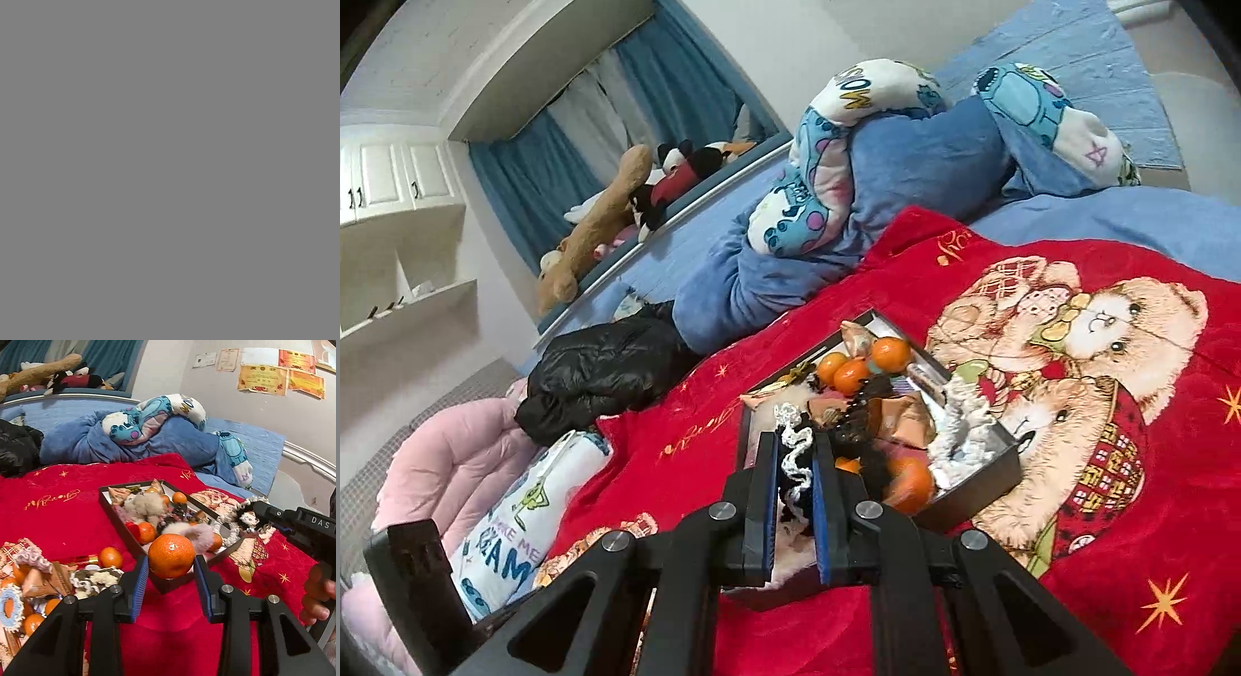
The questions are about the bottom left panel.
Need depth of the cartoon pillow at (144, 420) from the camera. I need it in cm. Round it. 69 cm.
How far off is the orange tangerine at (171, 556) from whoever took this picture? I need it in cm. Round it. 11 cm.
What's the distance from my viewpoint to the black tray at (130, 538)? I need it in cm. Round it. 25 cm.
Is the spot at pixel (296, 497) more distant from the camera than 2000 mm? No.
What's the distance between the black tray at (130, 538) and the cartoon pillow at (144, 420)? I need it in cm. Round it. 65 cm.
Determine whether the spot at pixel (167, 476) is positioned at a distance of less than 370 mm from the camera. No.
